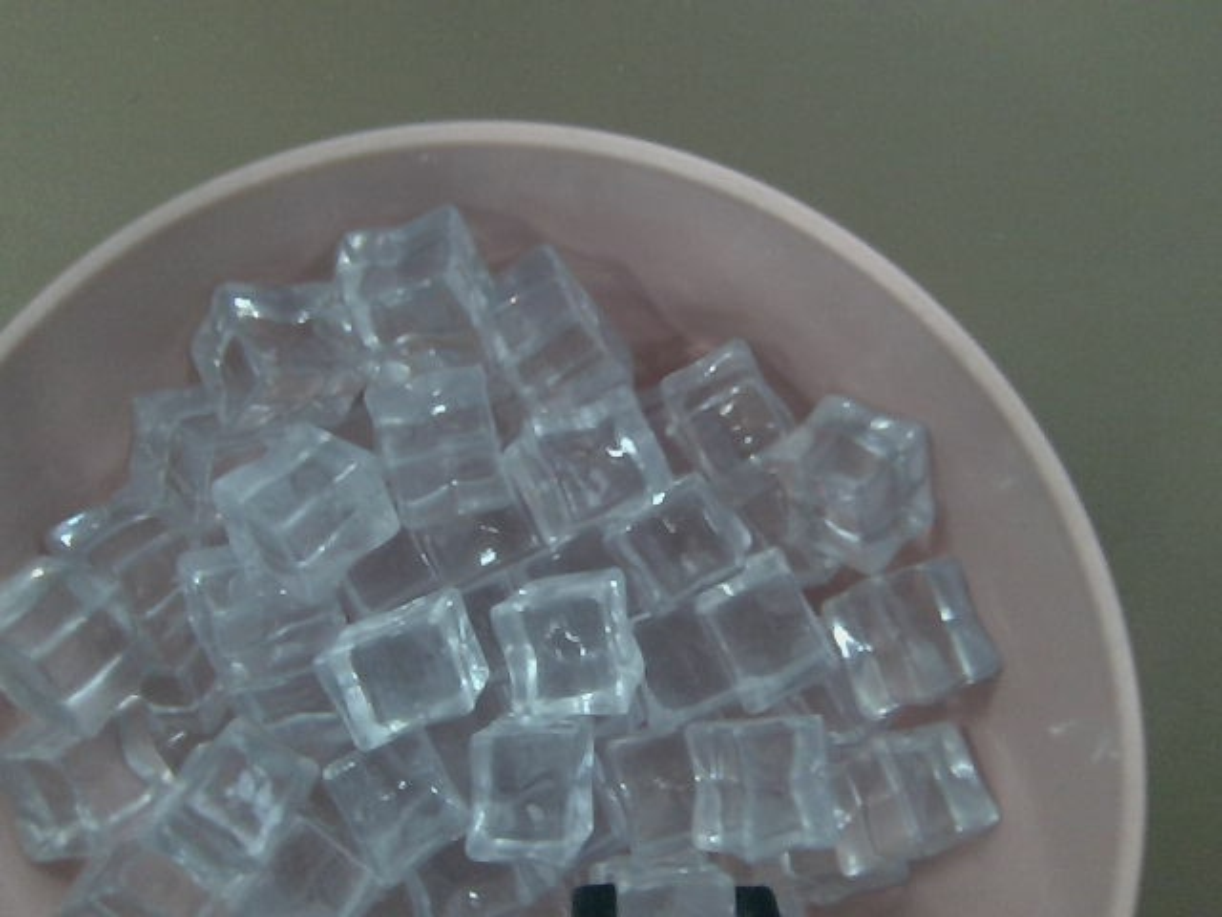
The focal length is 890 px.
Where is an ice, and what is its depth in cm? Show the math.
Location: (401, 669)
Endpoints: (331, 699), (479, 642)
Apparent size = √((479 − 331)² + (699 − 642)²) = 159 px
Real size ≈ 2.9 cm
Distance from the camera = focal length × real size / apparent size = 890 × 2.9 / 159 = 16.2 cm
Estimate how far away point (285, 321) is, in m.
0.157
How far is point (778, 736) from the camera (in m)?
0.173
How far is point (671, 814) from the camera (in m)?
0.173
